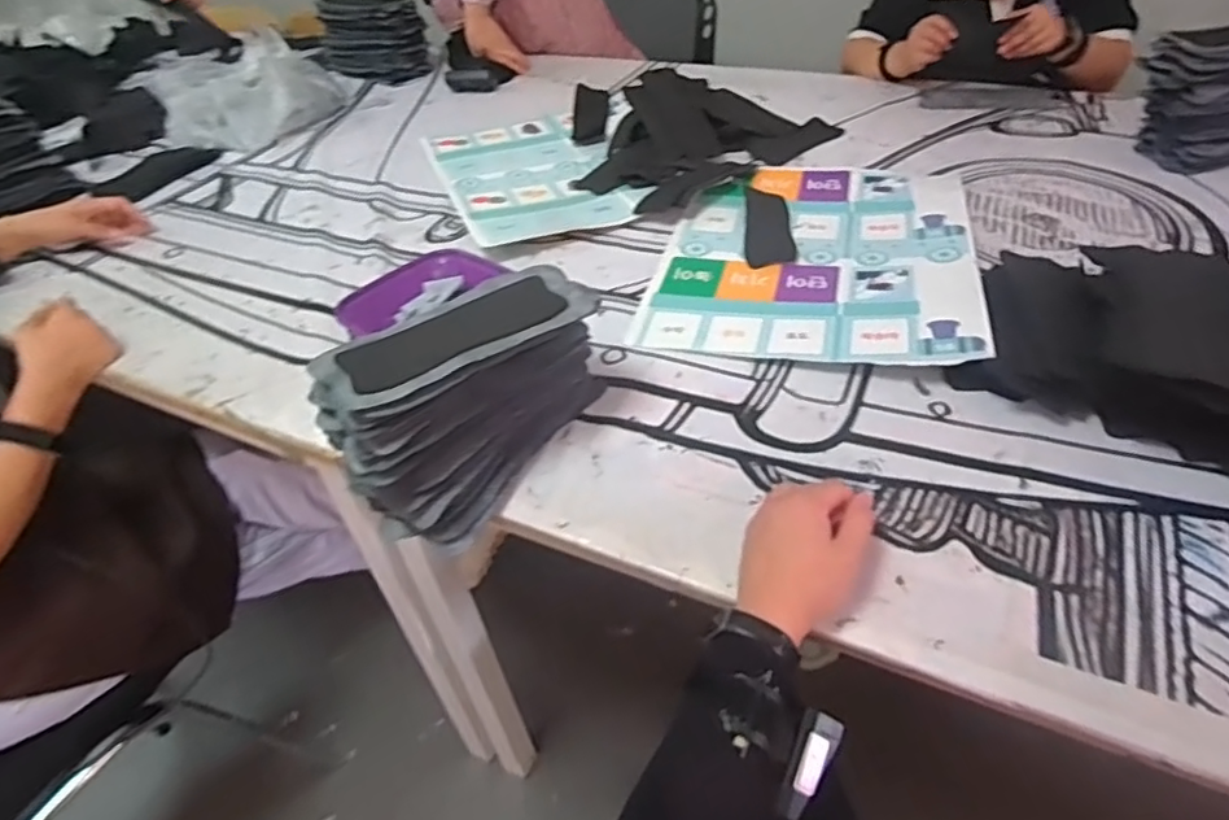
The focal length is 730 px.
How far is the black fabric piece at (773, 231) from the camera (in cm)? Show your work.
Opposite edges: (753, 186), (753, 268)
Actual size ≈ 10.9 cm
Size in the image = 268 − 186 = 82 px
Depth = focal length × actual size ÷ size in the image = 730 × 10.9 ÷ 82 = 97.0 cm
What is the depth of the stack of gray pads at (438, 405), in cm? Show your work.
Opposite edges: (317, 422), (598, 299)
Actual size ≈ 27.8 cm
Size in the image = √((598 − 317)² + (422 − 299)²) = 307 px
Depth = focal length × actual size ÷ size in the image = 730 × 27.8 ÷ 307 = 66.1 cm
